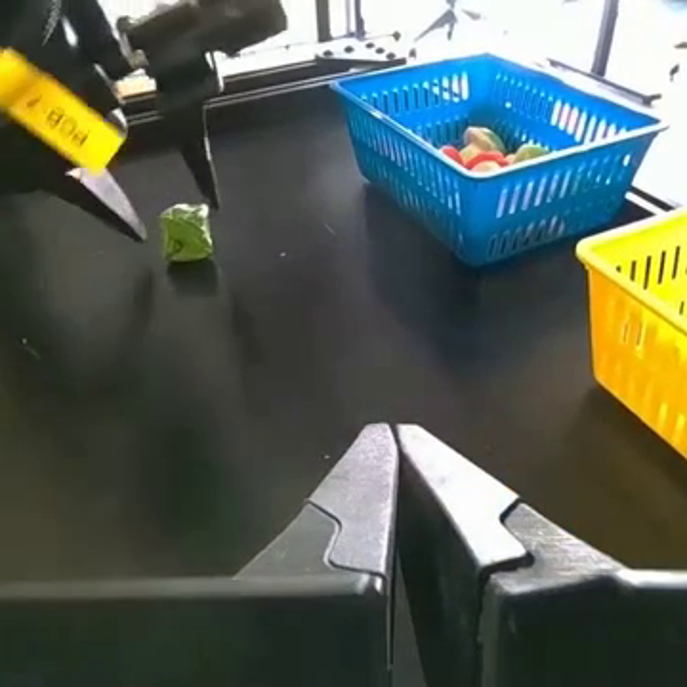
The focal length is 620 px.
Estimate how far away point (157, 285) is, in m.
0.318
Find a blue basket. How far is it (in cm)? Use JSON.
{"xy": [504, 124], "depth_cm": 39.2}
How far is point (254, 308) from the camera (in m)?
0.297
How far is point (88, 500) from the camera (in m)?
0.216
